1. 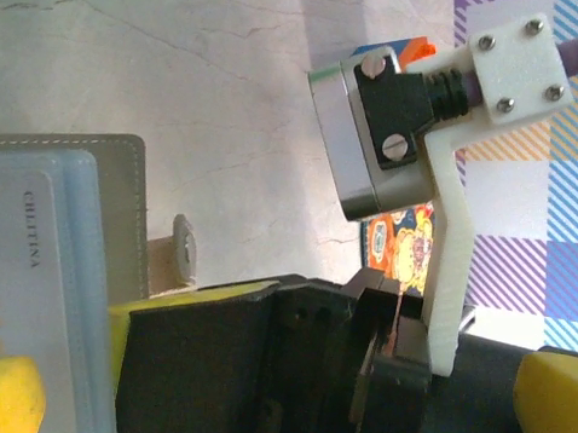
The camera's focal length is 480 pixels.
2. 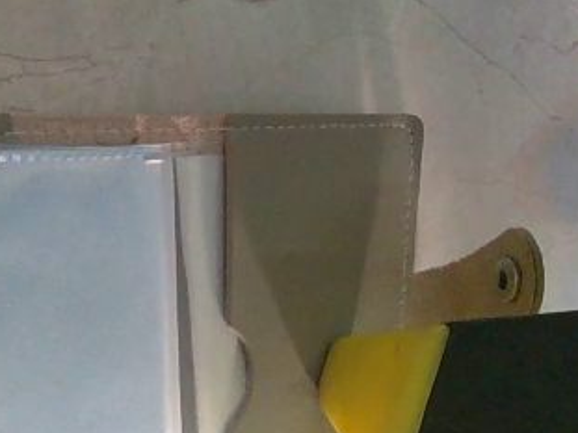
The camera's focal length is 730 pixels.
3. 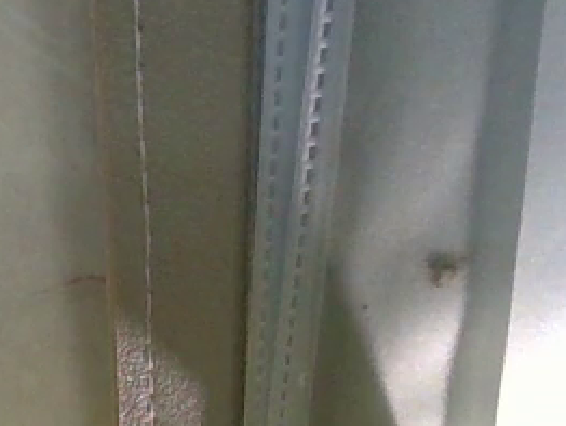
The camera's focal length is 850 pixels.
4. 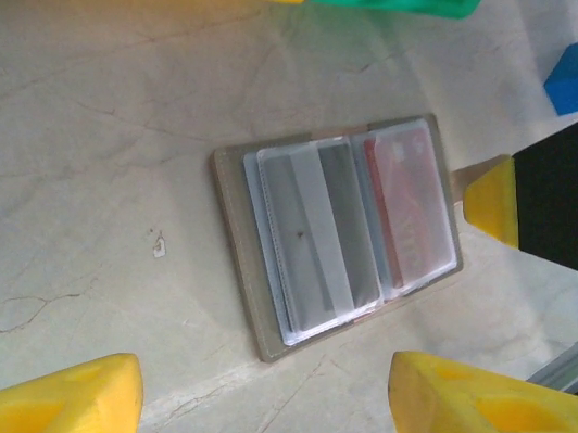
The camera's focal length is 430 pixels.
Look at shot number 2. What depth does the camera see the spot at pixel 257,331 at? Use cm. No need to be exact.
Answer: Seen from the camera, the spot at pixel 257,331 lies at a depth of 15 cm.
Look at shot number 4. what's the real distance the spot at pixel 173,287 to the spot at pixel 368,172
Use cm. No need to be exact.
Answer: The spot at pixel 173,287 and the spot at pixel 368,172 are 12 cm apart.
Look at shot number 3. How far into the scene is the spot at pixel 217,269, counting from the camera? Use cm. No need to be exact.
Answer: Seen from the camera, the spot at pixel 217,269 lies at a depth of 8 cm.
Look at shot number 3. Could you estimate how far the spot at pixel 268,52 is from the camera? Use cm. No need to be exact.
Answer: Relative to the camera, the spot at pixel 268,52 sits at a depth of 7 cm.
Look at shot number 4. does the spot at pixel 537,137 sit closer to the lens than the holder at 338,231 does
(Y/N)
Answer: N.
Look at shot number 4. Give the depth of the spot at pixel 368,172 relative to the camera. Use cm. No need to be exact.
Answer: Along the camera's viewing axis, the spot at pixel 368,172 is 24 cm out.
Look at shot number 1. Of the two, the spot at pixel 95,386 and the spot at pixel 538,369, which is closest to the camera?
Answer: Out of the spot at pixel 95,386 and the spot at pixel 538,369, closest to the camera is the spot at pixel 538,369.
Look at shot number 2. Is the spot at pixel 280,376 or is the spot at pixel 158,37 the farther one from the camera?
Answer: Looking at the spot at pixel 280,376 and the spot at pixel 158,37, the one further back is the spot at pixel 280,376.
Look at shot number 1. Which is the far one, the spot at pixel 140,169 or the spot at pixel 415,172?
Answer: Of the spot at pixel 140,169 and the spot at pixel 415,172, the camera is farther from the spot at pixel 140,169.
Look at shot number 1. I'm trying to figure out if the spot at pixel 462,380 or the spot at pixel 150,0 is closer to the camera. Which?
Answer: Of the spot at pixel 462,380 and the spot at pixel 150,0, the camera is closer to the spot at pixel 462,380.
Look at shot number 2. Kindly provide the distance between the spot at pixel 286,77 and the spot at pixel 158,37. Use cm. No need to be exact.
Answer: The distance separating the spot at pixel 286,77 and the spot at pixel 158,37 is roughly 3 cm.
